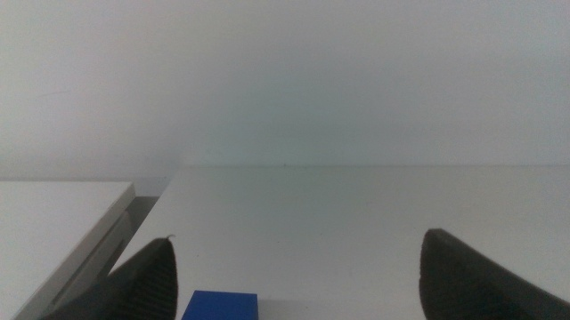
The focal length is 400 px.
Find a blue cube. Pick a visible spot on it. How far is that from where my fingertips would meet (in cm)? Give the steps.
Where the fingertips would meet: at (302, 258), depth: about 11.9 cm
Blue cube: at (220, 305), depth: about 30.2 cm
Ahead = object depth - fingertip depth = 30.2 - 11.9 = 18.3 cm
Right of the fingertips: about -5.5 cm
Down from the fingertips: about 7.9 cm
Straight-line distance = sqrt(ahead^2 + right^2 + down^2) = sqrt(18.3^2 + (-5.5)^2 + 7.9^2) = 20.7 cm
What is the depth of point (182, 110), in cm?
63.0
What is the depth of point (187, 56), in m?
0.59
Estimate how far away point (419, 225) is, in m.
0.49
